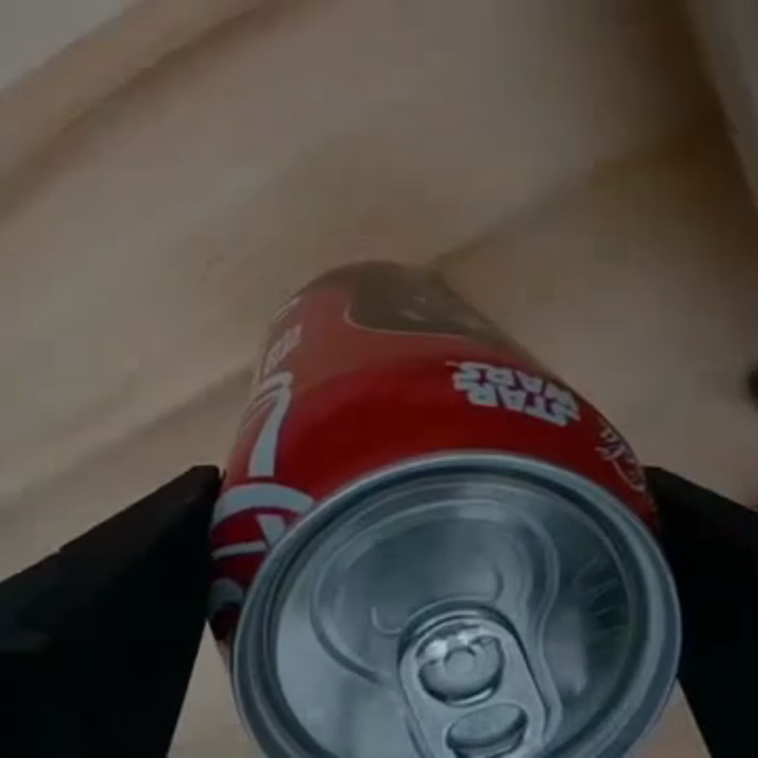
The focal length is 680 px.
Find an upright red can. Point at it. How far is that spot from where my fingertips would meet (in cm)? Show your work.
Where the fingertips would meet: at (426, 504), depth ≈ 11.0 cm
Upright red can: at (453, 569), depth ≈ 8.2 cm
Forward = object depth - fingertip depth = 8.2 - 11.0 = -2.8 cm
Right of the fingertips ≈ 0.1 cm
Down from the fingertips ≈ 0.3 cm
Distance = √(forward² + right² + down²) = √((-2.8)² + 0.1² + 0.3²) = 2.8 cm
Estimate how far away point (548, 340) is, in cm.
20.2
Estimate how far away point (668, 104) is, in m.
0.18
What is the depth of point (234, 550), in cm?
8.2
